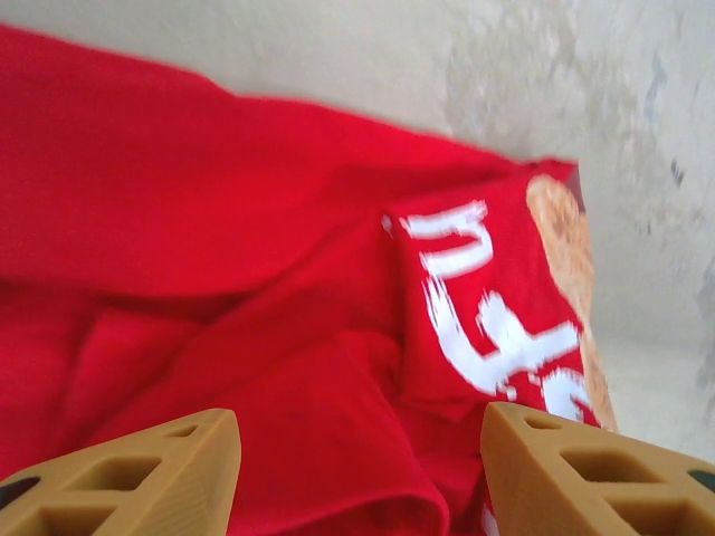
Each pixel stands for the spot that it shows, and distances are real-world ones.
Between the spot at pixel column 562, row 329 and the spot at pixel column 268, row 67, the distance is 0.163 m.
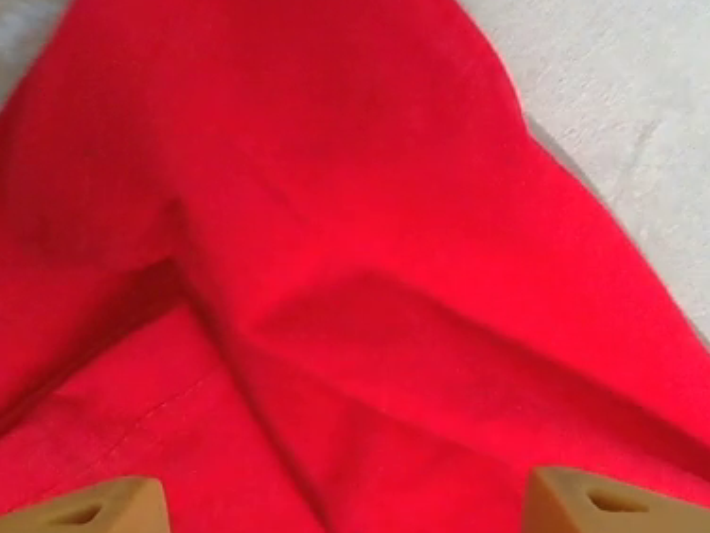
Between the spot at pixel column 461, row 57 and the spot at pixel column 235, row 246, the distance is 0.066 m.
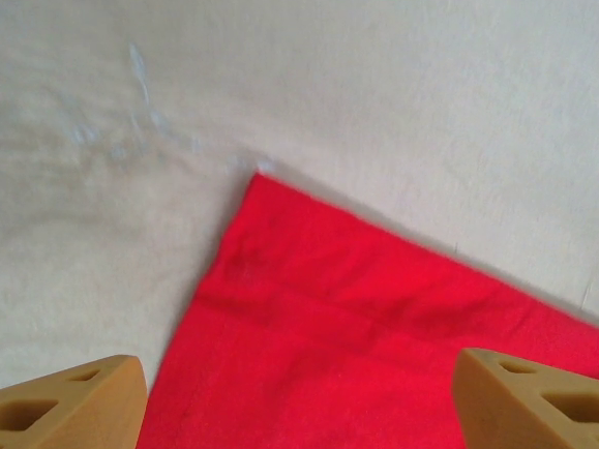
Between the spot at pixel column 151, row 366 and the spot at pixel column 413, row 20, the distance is 0.154 m.
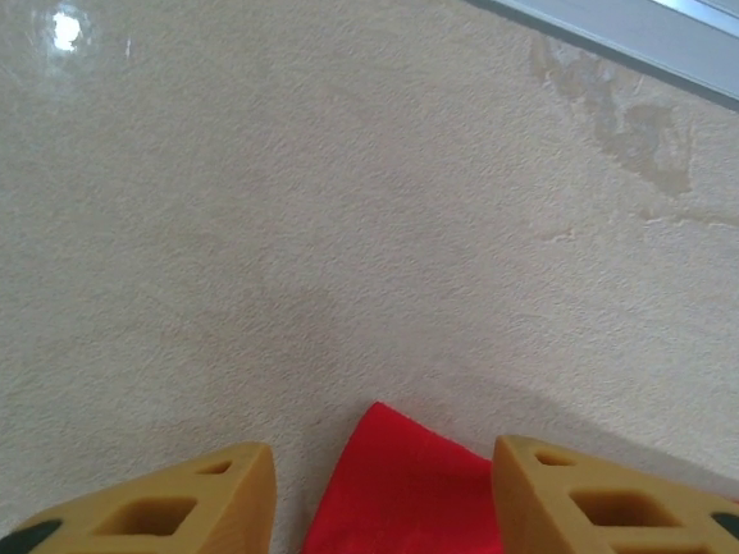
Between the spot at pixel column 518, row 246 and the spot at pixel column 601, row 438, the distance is 0.051 m.
